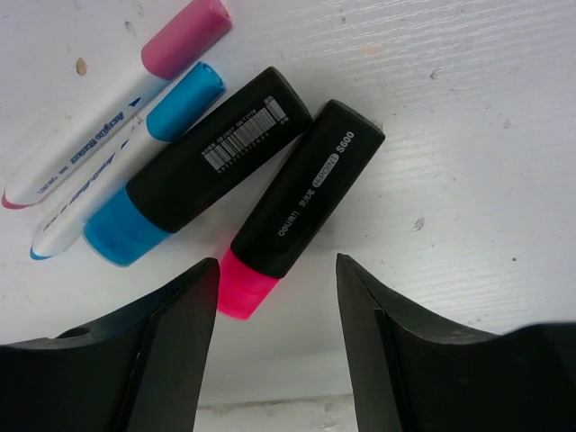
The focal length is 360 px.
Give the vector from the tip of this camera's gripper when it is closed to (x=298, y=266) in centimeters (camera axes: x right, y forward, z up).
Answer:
(0.9, 1.8, -0.3)

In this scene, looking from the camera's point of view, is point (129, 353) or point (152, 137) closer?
point (129, 353)

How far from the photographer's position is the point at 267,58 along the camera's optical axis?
0.120 meters

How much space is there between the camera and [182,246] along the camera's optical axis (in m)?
0.165

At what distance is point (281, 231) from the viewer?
138 millimetres

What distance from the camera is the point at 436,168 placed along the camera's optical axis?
0.450 feet

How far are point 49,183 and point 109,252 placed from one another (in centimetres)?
3.9

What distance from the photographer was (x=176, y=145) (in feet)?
0.424

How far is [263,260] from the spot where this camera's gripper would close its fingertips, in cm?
0.8

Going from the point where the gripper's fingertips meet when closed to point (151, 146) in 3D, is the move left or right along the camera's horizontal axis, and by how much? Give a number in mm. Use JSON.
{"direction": "left", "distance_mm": 46}

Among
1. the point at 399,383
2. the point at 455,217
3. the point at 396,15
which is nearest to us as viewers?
the point at 399,383

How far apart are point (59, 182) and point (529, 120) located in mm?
186

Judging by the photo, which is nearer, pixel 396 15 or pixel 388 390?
pixel 388 390

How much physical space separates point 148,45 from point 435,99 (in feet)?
0.330

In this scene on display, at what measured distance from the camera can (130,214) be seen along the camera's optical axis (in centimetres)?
14.1

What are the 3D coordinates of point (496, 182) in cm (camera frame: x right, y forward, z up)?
(8.1, 13.8, 1.4)

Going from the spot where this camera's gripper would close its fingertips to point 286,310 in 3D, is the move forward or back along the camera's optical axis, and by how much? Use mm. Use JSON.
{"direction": "forward", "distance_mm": 34}

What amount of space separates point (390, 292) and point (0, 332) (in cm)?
23.1

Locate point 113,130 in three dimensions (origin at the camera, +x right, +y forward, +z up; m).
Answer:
(-0.068, 0.136, 0.034)

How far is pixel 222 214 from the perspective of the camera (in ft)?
0.508

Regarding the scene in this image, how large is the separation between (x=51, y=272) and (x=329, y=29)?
0.174m

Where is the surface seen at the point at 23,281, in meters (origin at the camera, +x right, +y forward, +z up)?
(-0.140, 0.184, -0.033)

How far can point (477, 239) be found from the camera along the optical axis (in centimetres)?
15.3

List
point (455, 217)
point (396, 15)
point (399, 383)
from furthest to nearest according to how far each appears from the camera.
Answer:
point (455, 217)
point (396, 15)
point (399, 383)

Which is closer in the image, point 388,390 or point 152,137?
point 388,390

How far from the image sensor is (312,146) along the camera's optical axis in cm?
12.5
